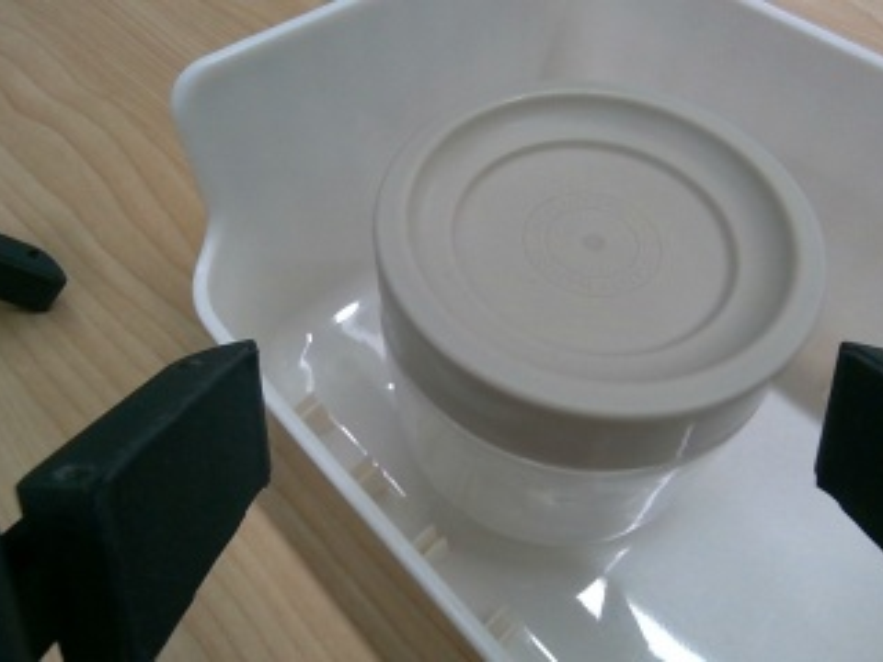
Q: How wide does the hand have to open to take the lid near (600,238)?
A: 7.4 centimetres
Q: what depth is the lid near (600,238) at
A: 11.0 centimetres
